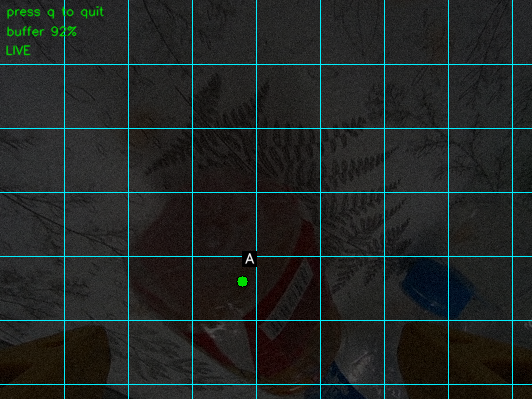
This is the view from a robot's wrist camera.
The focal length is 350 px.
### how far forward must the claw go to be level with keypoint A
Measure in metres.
0.008

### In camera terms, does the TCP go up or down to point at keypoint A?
up

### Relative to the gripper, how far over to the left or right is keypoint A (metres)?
0.003 left

